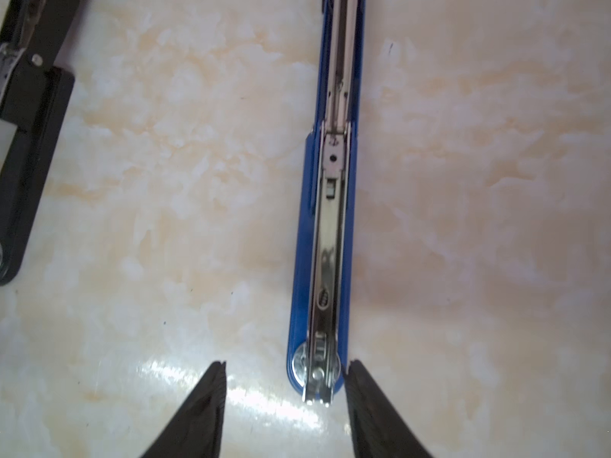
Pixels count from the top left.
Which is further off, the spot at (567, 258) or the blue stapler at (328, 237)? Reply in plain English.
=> It's the spot at (567, 258).
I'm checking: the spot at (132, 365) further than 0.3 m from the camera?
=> no
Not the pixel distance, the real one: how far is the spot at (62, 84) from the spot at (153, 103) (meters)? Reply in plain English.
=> About 0.07 m apart.
